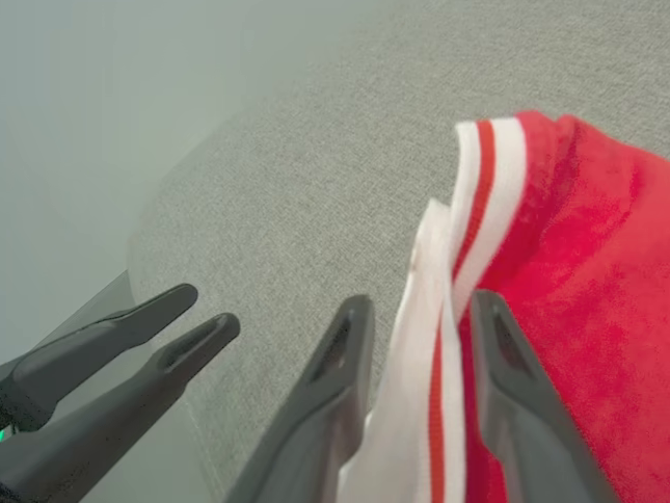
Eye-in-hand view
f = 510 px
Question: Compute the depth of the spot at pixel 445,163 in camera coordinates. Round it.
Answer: 26 centimetres

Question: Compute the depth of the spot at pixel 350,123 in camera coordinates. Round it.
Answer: 35 centimetres

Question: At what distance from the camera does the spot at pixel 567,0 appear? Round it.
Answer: 32 centimetres

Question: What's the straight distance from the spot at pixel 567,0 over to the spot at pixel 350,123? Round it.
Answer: 16 centimetres

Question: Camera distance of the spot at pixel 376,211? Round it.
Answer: 27 centimetres

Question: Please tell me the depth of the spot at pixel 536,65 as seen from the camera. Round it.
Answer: 28 centimetres

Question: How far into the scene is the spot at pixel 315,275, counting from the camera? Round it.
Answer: 26 centimetres

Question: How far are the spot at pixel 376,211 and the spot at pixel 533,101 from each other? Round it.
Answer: 10 centimetres

